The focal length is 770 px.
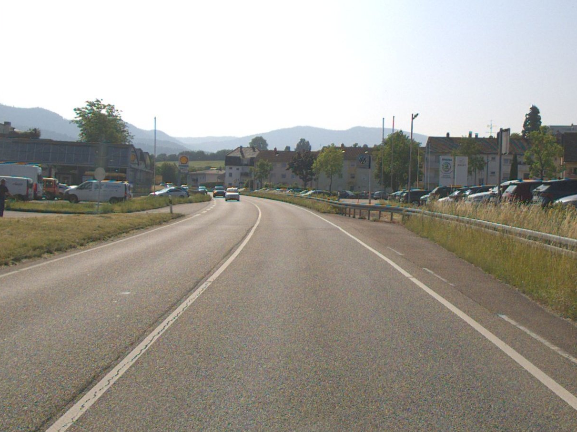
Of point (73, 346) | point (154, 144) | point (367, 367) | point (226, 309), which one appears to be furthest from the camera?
point (154, 144)

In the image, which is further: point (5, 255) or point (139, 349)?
point (5, 255)

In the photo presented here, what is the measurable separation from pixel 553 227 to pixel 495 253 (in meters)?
2.18

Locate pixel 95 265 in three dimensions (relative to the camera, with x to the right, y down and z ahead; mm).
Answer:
(-4028, 987, 16402)

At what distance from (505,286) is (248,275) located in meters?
4.58

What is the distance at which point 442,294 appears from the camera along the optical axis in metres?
11.7

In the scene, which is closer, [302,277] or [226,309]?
[226,309]

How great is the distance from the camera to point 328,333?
8407mm

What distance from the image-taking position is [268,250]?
2009 centimetres

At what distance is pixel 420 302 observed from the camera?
34.9ft

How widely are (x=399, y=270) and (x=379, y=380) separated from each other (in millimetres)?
8694

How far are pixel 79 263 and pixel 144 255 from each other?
2.12 metres

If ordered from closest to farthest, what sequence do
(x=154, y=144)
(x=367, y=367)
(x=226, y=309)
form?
(x=367, y=367) < (x=226, y=309) < (x=154, y=144)

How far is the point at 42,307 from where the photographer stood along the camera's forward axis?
10576 millimetres

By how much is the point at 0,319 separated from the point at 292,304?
3687 mm

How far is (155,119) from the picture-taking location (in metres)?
77.0

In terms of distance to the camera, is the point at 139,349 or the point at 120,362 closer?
the point at 120,362

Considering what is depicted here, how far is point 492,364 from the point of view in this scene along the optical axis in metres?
6.89

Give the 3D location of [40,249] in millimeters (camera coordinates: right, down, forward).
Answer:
(-5758, 740, 18349)

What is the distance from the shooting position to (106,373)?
667 centimetres

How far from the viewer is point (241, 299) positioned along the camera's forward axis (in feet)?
36.5

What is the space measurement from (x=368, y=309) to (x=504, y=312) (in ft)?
5.86

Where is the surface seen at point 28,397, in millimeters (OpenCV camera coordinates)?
(-1961, 1309, 6012)
